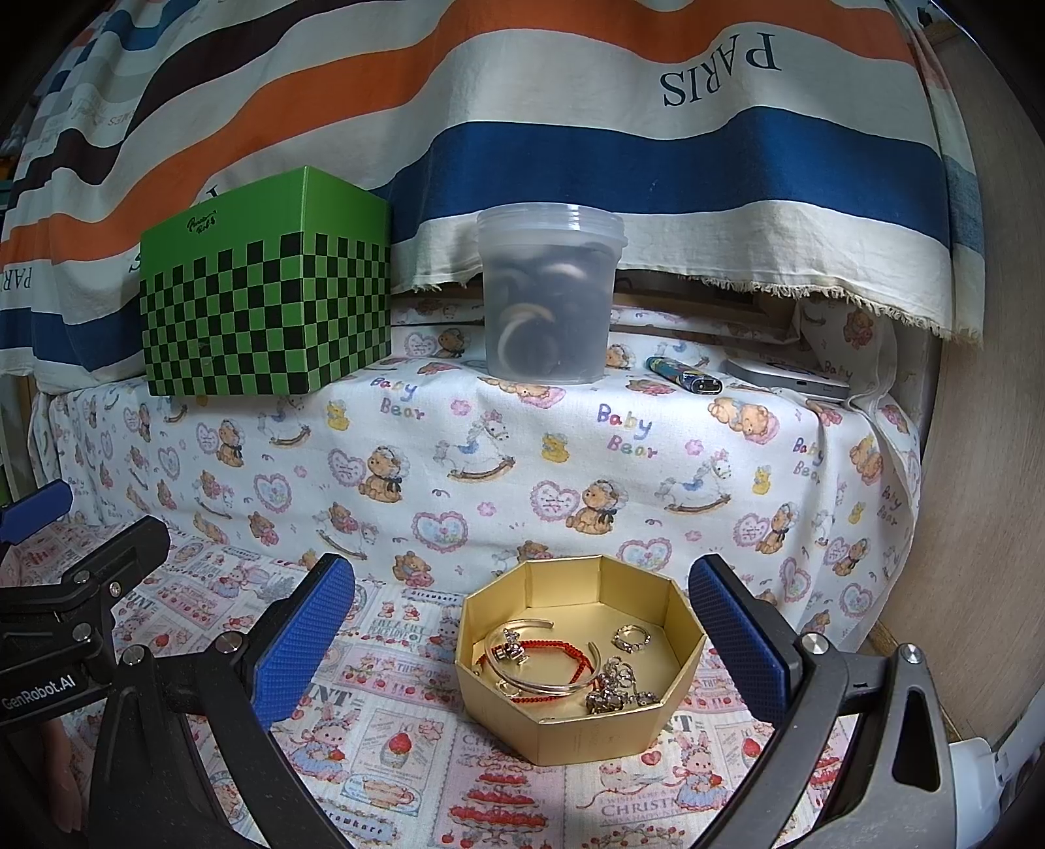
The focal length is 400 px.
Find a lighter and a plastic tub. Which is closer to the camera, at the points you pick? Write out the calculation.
Lighter: pixel (682, 377), depth ≈ 23.5 cm
Plastic tub: pixel (549, 292), depth ≈ 21.2 cm
Compare the depths: 21.2 < 23.5
Answer: plastic tub
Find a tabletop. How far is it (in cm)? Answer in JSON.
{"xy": [404, 771], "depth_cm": 12.7}
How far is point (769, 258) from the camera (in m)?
0.178
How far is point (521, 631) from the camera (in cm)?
22.4
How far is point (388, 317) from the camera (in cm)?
30.8
